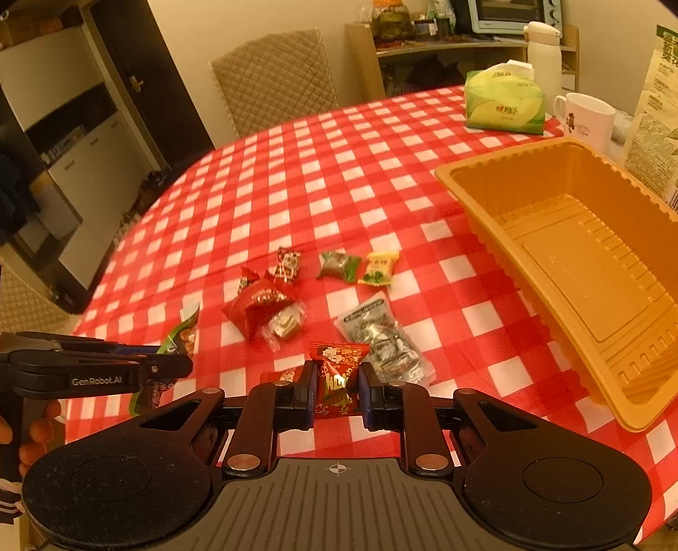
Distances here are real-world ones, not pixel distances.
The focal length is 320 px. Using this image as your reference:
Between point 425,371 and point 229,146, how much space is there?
649 millimetres

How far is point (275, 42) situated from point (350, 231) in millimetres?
1050

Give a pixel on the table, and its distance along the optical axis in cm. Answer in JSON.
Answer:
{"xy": [295, 176], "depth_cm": 47.4}

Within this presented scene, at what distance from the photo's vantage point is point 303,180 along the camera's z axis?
46.1cm

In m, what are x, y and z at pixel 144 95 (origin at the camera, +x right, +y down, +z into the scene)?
(-1.854, -1.760, 2.317)

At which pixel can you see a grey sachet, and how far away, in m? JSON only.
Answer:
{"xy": [381, 335], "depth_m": 0.235}

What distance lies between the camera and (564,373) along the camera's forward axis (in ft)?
0.63

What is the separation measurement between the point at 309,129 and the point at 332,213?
12.10 inches

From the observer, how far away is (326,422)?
0.22 meters

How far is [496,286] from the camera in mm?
262

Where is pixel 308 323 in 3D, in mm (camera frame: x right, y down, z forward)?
(-27, 43, 286)

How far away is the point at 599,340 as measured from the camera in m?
0.20

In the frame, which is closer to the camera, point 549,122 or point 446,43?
point 549,122

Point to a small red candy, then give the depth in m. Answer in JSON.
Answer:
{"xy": [336, 373], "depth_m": 0.133}

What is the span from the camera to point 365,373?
4.67 inches

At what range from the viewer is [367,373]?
0.383 feet

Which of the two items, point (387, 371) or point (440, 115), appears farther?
point (440, 115)

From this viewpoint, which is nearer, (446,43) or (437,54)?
(446,43)

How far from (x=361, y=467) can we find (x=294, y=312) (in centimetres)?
23.6

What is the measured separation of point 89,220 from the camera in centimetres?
179.3

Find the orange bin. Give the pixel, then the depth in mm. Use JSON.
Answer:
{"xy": [566, 270], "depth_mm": 249}
